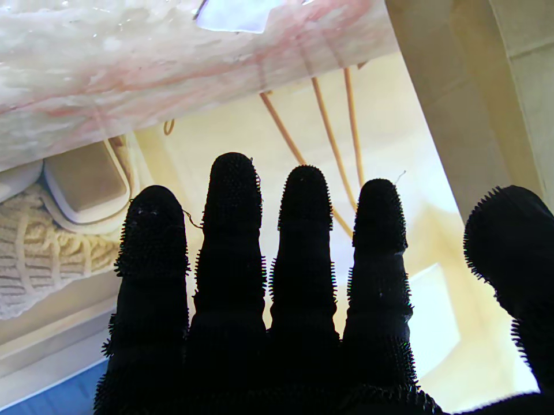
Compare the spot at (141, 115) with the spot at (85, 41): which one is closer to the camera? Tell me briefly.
Going with the spot at (85, 41).
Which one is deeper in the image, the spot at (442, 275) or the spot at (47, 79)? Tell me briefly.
I'd go with the spot at (442, 275).
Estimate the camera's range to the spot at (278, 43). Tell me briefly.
Looks like 32.9 cm.
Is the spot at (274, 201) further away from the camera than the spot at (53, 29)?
yes
